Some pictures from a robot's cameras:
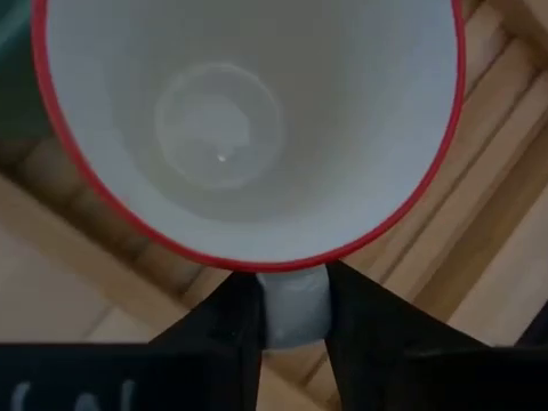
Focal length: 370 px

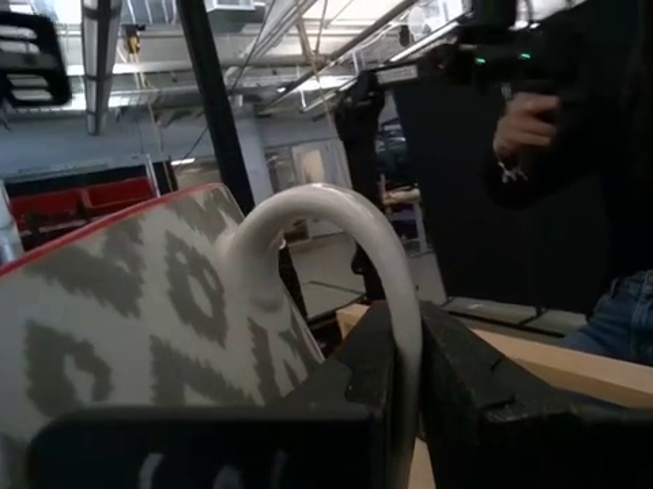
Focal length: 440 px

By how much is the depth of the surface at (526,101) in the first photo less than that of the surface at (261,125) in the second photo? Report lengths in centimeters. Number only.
487.2
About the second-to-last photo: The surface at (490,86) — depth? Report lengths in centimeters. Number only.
21.0
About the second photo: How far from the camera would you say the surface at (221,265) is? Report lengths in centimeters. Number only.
9.9
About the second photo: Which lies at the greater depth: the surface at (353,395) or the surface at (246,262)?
surface at (246,262)
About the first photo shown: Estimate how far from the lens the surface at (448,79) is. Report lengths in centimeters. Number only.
8.0
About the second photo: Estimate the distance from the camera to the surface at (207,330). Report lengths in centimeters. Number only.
9.2
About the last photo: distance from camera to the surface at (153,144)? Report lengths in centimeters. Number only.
483.2
